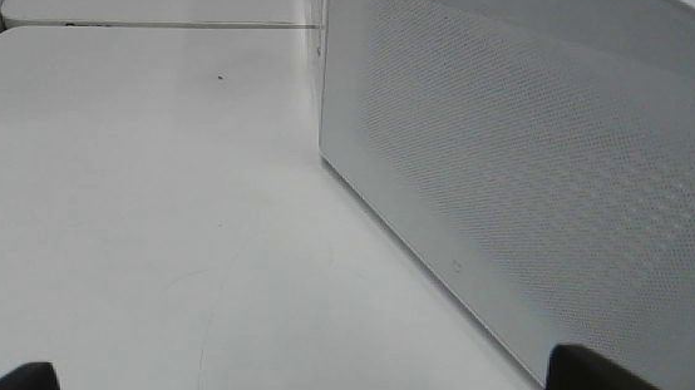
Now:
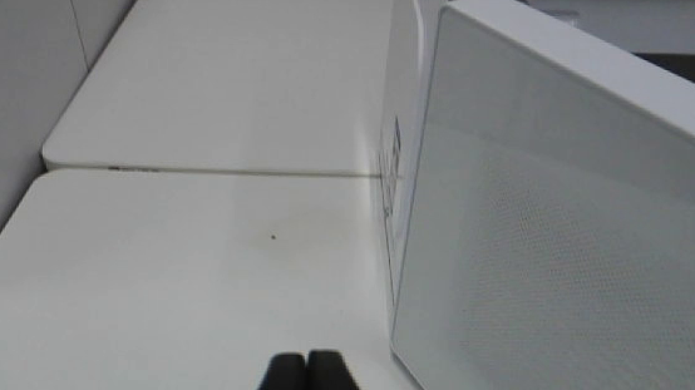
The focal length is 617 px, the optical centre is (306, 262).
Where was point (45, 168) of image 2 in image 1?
[5, 26]
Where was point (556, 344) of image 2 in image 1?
[428, 102]
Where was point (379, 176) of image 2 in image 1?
[314, 26]
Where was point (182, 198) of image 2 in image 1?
[136, 48]
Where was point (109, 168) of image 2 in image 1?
[66, 24]
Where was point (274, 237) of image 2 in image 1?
[220, 78]
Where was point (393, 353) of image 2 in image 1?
[322, 159]
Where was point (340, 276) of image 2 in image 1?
[279, 106]
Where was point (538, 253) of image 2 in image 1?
[413, 30]
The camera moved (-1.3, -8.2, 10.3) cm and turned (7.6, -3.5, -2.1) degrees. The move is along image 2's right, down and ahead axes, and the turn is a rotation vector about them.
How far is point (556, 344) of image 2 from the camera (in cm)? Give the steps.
Match in image 1: (428, 102)
Lens distortion: small
Without the rotation = (428, 102) rotated by (-7.6, 3.5, 2.1) degrees = (468, 190)
Parallax in y = 190 − 344 = -154 px
Pixels from centre = 190 − 262 = -72 px
Depth = (focal length × move down − pixels from centre × move ahead) ÷ parallax = (617 × (-8.2) − (-72) × 10.3) ÷ (-154) = (-5059.4 − (-741.6)) ÷ (-154) = -4317.8 ÷ (-154) = 28.0 cm
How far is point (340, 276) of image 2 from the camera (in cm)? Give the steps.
Match in image 1: (279, 106)
Lens distortion: small
Without the rotation = (279, 106) rotated by (-7.6, 3.5, 2.1) degrees = (321, 191)
Parallax in y = 191 − 276 = -85 px
Pixels from centre = 191 − 262 = -71 px
Depth = (focal length × move down − pixels from centre × move ahead) ÷ parallax = (617 × (-8.2) − (-71) × 10.3) ÷ (-85) = (-5059.4 − (-731.3)) ÷ (-85) = -4328.1 ÷ (-85) = 50.9 cm
